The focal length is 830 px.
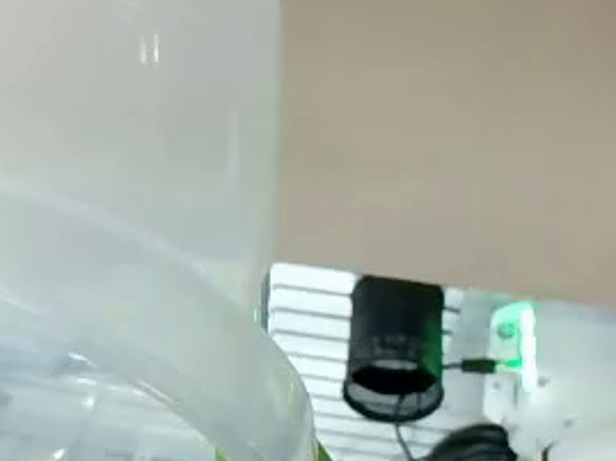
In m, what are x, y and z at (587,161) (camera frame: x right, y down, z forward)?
(0.142, -0.036, 0.407)

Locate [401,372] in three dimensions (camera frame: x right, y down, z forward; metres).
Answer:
(0.074, 0.110, 0.637)

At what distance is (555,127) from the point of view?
39.6 centimetres

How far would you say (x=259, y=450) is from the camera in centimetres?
11.1

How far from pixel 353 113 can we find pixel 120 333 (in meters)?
0.317

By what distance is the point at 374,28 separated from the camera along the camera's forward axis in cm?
37.5

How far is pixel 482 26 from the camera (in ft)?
1.205

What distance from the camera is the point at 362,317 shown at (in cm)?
62.8

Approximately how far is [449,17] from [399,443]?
0.505 m

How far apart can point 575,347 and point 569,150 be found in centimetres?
23.5

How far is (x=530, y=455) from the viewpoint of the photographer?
640 mm

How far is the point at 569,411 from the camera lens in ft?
1.893

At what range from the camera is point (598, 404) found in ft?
1.847

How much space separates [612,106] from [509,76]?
5.4 cm

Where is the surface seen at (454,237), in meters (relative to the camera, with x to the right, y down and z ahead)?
(0.080, 0.003, 0.450)

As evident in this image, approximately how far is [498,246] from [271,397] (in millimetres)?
355

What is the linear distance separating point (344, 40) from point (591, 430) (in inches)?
13.37

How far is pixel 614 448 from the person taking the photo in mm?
536
